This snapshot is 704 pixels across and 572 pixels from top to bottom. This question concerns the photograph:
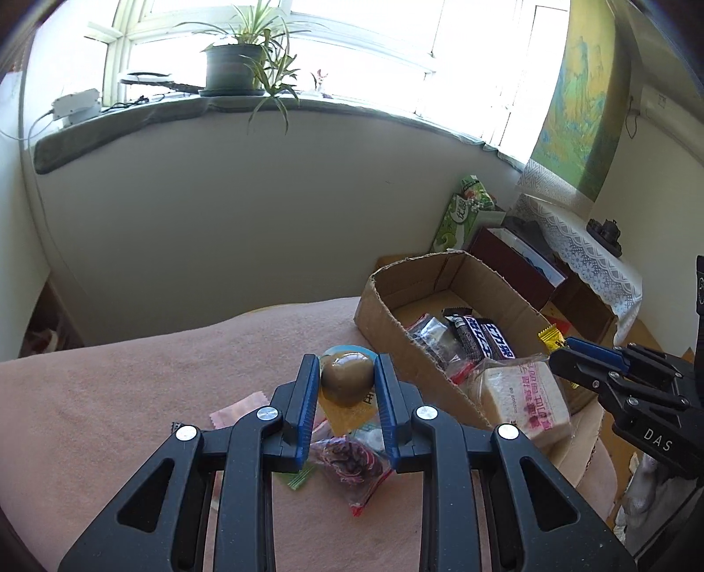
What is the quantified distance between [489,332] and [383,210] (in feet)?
1.757

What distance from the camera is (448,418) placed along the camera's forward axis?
7.5cm

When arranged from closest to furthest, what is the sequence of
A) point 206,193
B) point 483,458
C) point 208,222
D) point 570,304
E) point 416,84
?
point 483,458 < point 206,193 < point 208,222 < point 570,304 < point 416,84

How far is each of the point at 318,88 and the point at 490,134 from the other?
137.0cm

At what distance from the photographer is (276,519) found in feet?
0.424

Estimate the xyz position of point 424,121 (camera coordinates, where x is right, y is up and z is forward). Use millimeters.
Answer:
(205, 454, 594)

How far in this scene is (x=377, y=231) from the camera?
77.0 centimetres

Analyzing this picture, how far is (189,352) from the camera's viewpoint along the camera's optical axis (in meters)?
0.210

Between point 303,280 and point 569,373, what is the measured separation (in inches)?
27.75

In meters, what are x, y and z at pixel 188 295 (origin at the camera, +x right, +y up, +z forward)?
(-0.408, -0.008, 0.610)

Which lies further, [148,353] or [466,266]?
[466,266]

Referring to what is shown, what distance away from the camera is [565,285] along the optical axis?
1.053 m

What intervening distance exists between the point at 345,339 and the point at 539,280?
0.665 meters

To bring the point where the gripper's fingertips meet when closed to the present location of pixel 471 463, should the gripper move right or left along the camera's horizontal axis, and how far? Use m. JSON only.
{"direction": "right", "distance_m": 0.038}

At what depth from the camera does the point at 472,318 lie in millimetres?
274

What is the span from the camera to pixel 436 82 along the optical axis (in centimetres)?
119.1

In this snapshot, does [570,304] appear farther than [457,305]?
Yes

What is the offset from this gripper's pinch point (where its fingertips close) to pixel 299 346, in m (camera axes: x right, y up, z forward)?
(-0.043, -0.014, 0.111)

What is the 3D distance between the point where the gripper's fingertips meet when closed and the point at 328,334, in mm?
129

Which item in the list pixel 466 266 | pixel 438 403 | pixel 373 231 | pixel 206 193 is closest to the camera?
pixel 438 403

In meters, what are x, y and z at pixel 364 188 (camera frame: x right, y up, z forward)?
(0.044, 0.262, 0.652)

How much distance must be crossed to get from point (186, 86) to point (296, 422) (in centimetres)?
96.5

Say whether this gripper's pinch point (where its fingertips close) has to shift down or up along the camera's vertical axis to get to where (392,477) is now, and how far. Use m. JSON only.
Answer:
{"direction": "down", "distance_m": 0.103}

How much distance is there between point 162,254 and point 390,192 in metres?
0.598

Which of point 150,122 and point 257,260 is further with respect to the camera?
point 257,260

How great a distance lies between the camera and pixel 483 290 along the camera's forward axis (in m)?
0.307

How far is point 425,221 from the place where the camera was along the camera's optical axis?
0.831 meters
